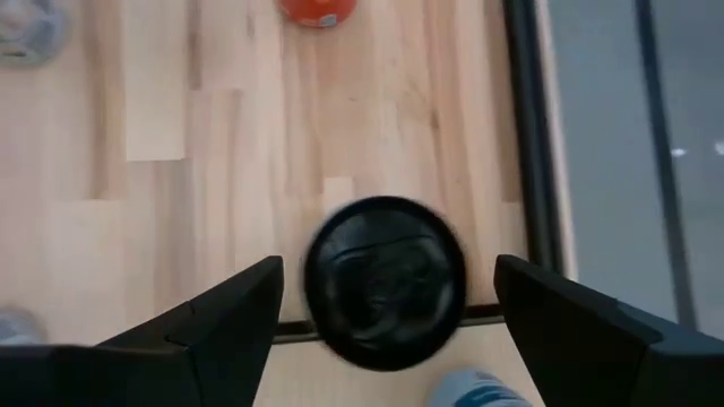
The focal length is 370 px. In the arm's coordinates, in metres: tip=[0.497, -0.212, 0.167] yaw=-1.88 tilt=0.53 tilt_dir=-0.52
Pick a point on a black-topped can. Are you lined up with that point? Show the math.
Black-topped can: at (385, 282)
Going straight down, the gripper lands at: (348, 264)
Offset right in the image: about 0.025 m
Offset up in the image: about -0.011 m
Image right, in the arm's axes = (cos(yaw), sin(yaw)) = (cos(-1.88), sin(-1.88)) = (-0.304, -0.953)
Image up, in the arm's axes = (-sin(yaw), cos(yaw)) = (0.953, -0.304)
Move = offset right * image right + offset up * image up = 0.025 * (-0.304, -0.953) + (-0.011) * (0.953, -0.304) = (-0.018, -0.020) m
Goal = tip + move = (0.497, -0.212) + (-0.018, -0.020) = (0.479, -0.232) m
Distance to move = sqrt((-0.018)^2 + (-0.020)^2) = 0.027 m
Lined up (within 0.02 m)? 0.027 >= 0.02, so no
